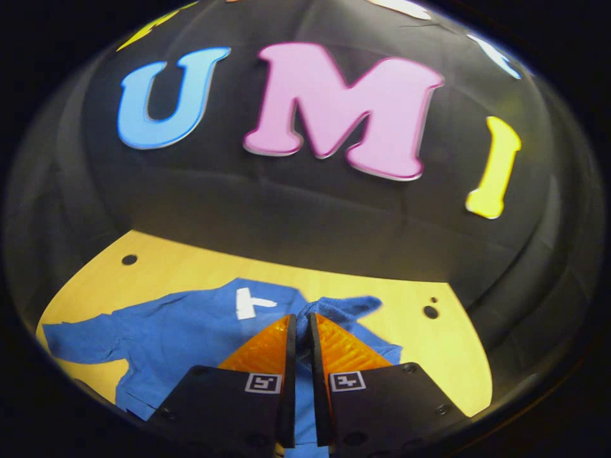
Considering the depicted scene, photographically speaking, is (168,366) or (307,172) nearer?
(168,366)

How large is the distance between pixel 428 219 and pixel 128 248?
2.836 ft

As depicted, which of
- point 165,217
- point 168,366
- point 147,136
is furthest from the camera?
point 165,217

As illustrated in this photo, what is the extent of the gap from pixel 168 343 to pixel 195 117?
20.10 inches

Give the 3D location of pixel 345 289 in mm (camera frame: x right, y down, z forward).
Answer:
(105, 174, 495)

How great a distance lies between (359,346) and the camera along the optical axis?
8.9cm

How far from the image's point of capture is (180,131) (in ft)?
1.127

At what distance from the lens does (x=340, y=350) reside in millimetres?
86

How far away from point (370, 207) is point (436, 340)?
0.398 metres

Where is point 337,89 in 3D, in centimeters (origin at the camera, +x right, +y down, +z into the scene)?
(6.0, -29.3, 28.9)

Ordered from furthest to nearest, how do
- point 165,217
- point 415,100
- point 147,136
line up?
1. point 165,217
2. point 147,136
3. point 415,100

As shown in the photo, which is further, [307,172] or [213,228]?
[213,228]

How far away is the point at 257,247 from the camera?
1.712 feet

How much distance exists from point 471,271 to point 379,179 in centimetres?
54.5

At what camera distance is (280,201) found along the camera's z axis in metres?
0.437

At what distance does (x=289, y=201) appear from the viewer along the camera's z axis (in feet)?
1.431

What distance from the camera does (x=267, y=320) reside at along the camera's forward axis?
36.2 cm

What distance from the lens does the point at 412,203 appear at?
1.346ft

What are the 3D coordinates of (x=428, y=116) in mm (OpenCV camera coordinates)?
(247, -259, 293)

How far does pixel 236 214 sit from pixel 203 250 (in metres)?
0.187

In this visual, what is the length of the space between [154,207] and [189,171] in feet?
0.618

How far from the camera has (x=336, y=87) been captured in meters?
0.287

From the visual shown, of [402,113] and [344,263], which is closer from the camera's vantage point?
[402,113]
